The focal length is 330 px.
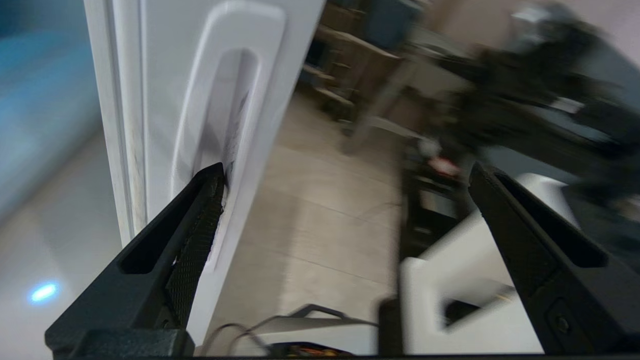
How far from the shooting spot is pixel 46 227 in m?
0.333

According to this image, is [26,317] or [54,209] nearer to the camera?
[26,317]

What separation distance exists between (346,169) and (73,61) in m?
1.435

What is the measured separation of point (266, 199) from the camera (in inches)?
61.15

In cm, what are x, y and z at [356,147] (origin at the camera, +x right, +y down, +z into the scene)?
(20.1, -18.0, 181.0)

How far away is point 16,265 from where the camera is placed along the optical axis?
0.993 ft

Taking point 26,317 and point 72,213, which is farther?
point 72,213

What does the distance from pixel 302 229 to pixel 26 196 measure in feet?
3.928

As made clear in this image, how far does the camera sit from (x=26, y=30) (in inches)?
14.68

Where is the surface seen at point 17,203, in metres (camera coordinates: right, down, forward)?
(-0.308, 0.024, 0.332)

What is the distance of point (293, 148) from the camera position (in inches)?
69.76

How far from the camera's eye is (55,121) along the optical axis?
1.200ft

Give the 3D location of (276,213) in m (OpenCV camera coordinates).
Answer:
(-0.199, 0.156, 1.517)

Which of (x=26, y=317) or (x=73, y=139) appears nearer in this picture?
(x=26, y=317)

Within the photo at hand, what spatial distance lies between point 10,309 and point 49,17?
0.306m

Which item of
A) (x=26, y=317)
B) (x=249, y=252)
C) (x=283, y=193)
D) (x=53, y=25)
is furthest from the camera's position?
(x=283, y=193)

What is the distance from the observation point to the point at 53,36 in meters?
0.379

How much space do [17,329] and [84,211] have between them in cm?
12.5

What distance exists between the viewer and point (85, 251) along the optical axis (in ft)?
1.091

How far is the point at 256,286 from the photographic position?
1.224m

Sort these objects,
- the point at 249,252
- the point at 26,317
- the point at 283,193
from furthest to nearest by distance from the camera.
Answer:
the point at 283,193, the point at 249,252, the point at 26,317

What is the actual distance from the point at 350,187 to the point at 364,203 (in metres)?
0.114

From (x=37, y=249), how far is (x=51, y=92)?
0.189 metres
